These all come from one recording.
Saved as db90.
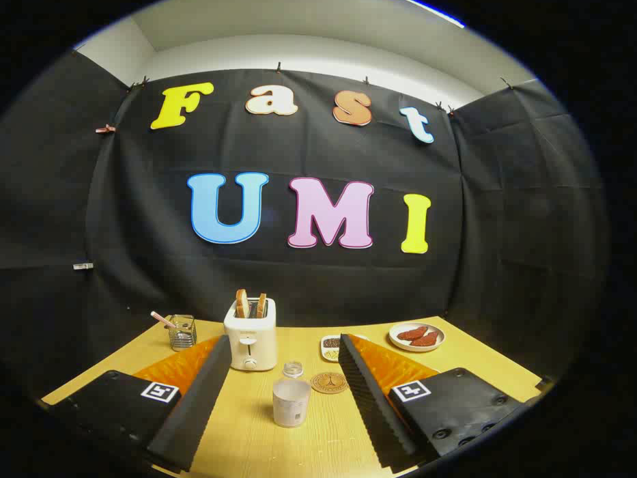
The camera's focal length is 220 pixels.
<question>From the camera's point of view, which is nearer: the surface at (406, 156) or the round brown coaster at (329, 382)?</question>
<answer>That's the round brown coaster at (329, 382).</answer>
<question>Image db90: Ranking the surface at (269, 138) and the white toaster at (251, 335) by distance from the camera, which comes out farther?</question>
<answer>That would be the surface at (269, 138).</answer>
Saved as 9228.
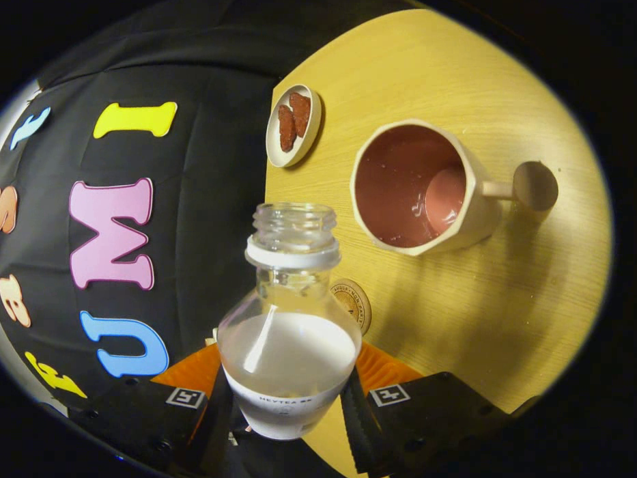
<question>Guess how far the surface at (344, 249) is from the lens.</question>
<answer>Maybe 33.2 cm.</answer>
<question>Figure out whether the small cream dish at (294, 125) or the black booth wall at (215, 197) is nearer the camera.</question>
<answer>The small cream dish is closest.</answer>
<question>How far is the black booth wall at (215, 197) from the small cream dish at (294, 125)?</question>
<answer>Close to 34.5 cm.</answer>
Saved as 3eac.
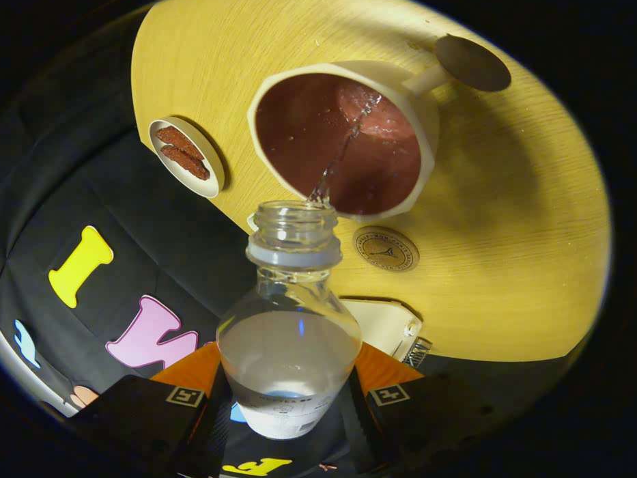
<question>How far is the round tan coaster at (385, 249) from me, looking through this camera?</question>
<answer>Estimated at 31.9 cm.</answer>
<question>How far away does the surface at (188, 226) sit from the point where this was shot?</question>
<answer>About 58.6 cm from the camera.</answer>
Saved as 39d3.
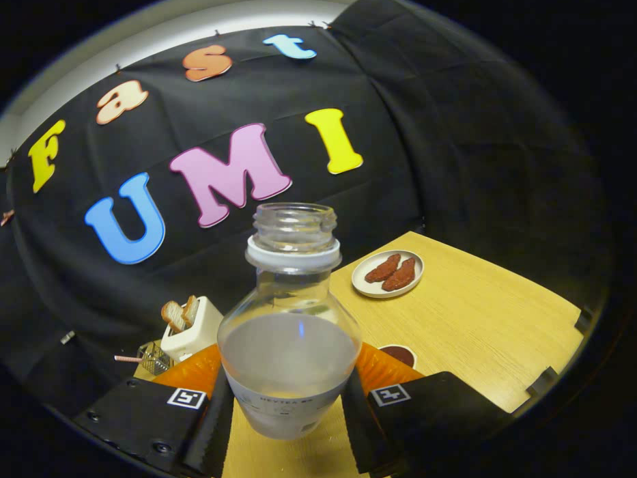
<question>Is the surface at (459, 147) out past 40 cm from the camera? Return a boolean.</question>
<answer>True</answer>
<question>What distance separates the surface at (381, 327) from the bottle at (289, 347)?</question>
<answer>Best guess: 42.6 cm.</answer>
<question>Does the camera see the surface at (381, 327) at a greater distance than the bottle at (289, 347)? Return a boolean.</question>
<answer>True</answer>
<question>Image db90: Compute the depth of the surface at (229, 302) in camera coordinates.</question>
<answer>Somewhere near 77.5 cm.</answer>
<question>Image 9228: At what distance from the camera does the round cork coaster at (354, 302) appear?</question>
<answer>Close to 29.7 cm.</answer>
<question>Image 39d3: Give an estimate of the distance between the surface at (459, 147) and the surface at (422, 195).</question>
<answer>35.2 cm or so.</answer>
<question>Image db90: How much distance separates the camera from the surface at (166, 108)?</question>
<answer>I'd estimate 70.8 cm.</answer>
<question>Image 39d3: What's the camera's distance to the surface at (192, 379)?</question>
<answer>7.2 cm.</answer>
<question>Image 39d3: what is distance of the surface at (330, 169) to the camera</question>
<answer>It's about 80.6 cm away.</answer>
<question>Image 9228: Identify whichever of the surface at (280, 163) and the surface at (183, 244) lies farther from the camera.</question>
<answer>The surface at (183, 244) is farther.</answer>
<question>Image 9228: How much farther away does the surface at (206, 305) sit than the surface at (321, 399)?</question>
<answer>50.5 cm farther.</answer>
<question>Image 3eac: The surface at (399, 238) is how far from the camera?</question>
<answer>It's about 28.4 cm away.</answer>
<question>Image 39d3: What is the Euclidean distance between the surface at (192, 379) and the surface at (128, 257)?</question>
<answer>That's roughly 77.0 cm.</answer>
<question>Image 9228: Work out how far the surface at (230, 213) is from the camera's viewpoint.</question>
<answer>That's 62.5 cm.</answer>
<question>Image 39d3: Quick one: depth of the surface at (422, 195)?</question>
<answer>I'd say 102.0 cm.</answer>
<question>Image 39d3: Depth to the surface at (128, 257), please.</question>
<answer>That's 56.5 cm.</answer>
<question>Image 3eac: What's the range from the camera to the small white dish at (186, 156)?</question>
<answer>The depth is 33.8 cm.</answer>
